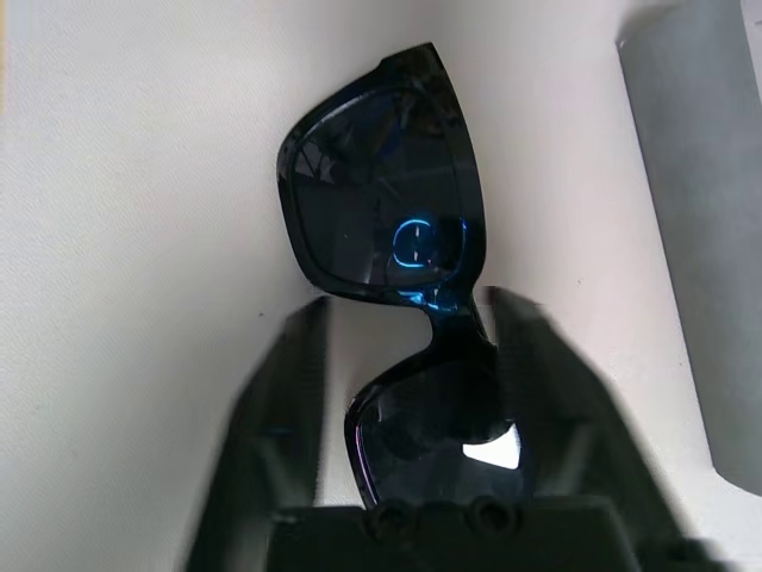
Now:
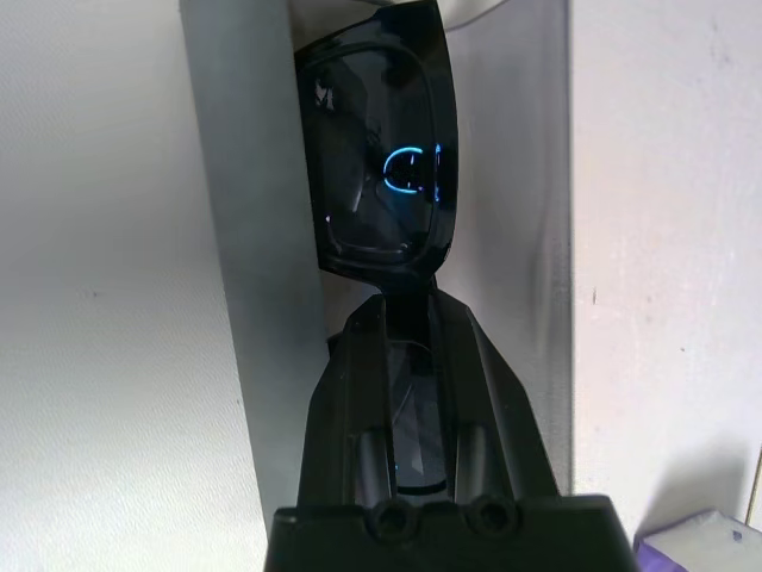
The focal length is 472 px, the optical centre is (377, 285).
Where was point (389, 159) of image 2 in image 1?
moved
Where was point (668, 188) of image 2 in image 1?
out of view
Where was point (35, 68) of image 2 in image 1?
[533, 141]
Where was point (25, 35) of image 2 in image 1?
[528, 119]
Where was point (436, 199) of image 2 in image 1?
moved
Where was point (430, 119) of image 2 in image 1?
moved
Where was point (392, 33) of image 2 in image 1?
moved
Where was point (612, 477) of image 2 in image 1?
out of view
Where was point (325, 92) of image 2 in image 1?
moved
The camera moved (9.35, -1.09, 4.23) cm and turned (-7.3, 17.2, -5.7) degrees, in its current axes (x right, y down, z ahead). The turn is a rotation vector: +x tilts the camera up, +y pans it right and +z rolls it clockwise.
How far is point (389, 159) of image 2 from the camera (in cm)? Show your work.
In image 1: it moved, so can't triangulate
Depth by eye: about 12.2 cm
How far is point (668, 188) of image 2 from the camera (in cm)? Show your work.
In image 1: out of view, so can't triangulate
Depth by eye: about 22.7 cm
